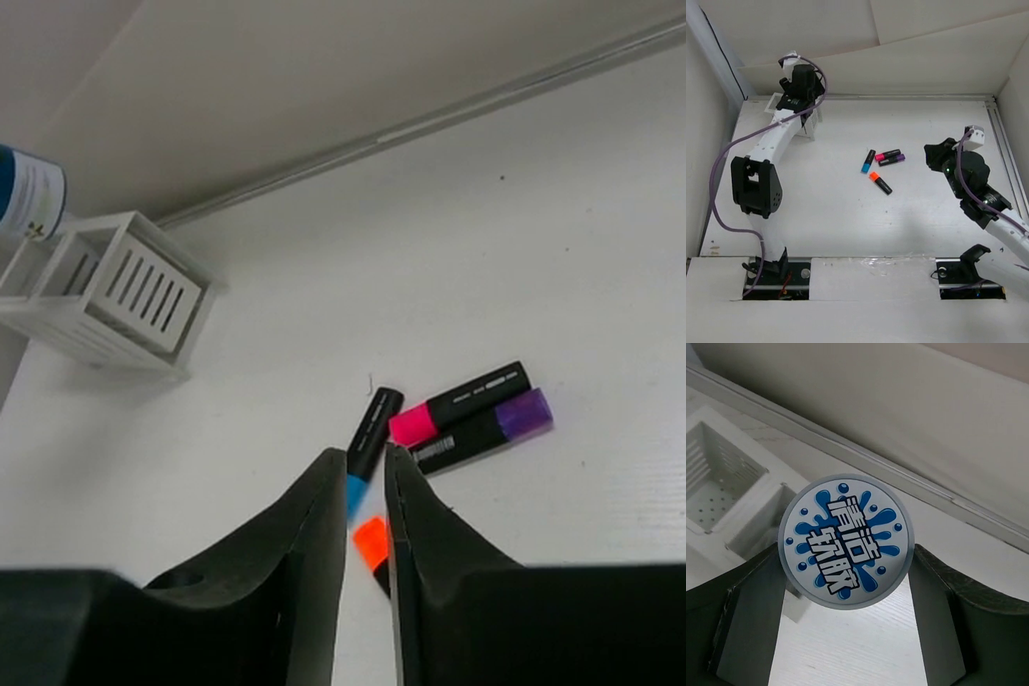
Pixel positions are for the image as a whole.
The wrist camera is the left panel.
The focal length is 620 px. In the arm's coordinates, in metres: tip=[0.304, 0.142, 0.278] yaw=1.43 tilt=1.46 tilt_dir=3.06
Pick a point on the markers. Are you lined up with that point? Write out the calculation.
Markers: pixel (453, 405)
Spot straight below the gripper: (611, 633)
Gap right in the image ≈ -0.073 m
Gap up in the image ≈ 0.154 m
Image right, in the arm's axes = (cos(yaw), sin(yaw)) = (cos(1.43), sin(1.43)) = (0.140, 0.990)
Image up, in the arm's axes = (-sin(yaw), cos(yaw)) = (-0.990, 0.140)
Move = gap right × image right + gap up × image up = -0.073 × (0.140, 0.990) + 0.154 × (-0.990, 0.140) = (-0.163, -0.051) m
Goal = tip + move = (0.304, 0.142) + (-0.163, -0.051) = (0.141, 0.091) m
Distance to move = √((-0.163)² + (-0.051)²) = 0.171 m
Lined up (within 0.02 m)? 0.171 ≥ 0.02, so no
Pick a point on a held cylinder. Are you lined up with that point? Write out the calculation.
Held cylinder: pixel (22, 189)
Spot straight below the gripper: (611, 633)
Gap right in the image ≈ -0.311 m
Gap up in the image ≈ 0.298 m
Image right, in the arm's axes = (cos(yaw), sin(yaw)) = (cos(1.43), sin(1.43)) = (0.140, 0.990)
Image up, in the arm's axes = (-sin(yaw), cos(yaw)) = (-0.990, 0.140)
Move = gap right × image right + gap up × image up = -0.311 × (0.140, 0.990) + 0.298 × (-0.990, 0.140) = (-0.339, -0.266) m
Goal = tip + move = (0.304, 0.142) + (-0.339, -0.266) = (-0.035, -0.124) m
Distance to move = √((-0.339)² + (-0.266)²) = 0.431 m
Lined up (within 0.02 m)? 0.431 ≥ 0.02, so no
